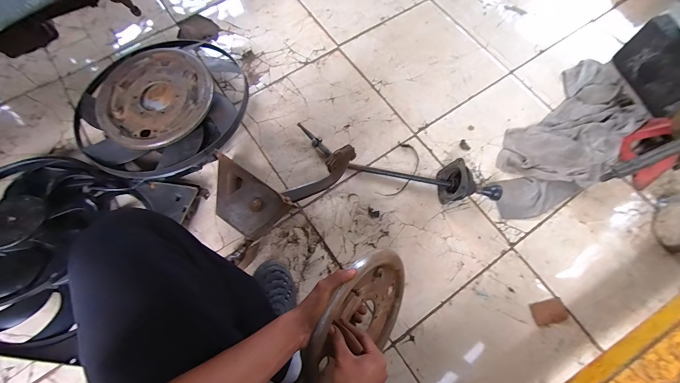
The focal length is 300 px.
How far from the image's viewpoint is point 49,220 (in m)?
0.637

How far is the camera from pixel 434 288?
0.741 metres

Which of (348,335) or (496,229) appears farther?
(496,229)

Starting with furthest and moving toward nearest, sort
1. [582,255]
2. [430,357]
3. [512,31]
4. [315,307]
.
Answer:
[512,31] > [582,255] > [430,357] > [315,307]

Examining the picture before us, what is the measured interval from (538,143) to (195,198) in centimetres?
92.8

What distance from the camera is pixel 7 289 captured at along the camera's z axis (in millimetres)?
586

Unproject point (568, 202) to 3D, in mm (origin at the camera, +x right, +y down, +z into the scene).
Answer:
(614, 31, 807)

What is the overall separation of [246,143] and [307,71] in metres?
0.300

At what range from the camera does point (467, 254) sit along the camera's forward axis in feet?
2.521

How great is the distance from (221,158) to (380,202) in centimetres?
42.4

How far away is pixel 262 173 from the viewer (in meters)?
0.829

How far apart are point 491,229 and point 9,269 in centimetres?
108.0

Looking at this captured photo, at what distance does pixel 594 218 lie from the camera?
0.794 metres

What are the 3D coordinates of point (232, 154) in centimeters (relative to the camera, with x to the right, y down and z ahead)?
(-30.0, -10.3, 83.7)

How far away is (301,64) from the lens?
3.083 ft

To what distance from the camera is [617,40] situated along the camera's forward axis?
96.0 centimetres

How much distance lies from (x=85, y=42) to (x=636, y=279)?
1.641 metres

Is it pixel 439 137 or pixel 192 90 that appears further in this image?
pixel 439 137

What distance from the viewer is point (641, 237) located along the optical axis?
2.540 ft

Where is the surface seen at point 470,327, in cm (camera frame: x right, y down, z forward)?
(30.9, 32.1, 71.1)

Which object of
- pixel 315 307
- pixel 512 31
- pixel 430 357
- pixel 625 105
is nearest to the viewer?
pixel 315 307

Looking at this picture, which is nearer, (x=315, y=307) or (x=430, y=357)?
(x=315, y=307)

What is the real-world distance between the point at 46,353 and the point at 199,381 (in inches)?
15.66
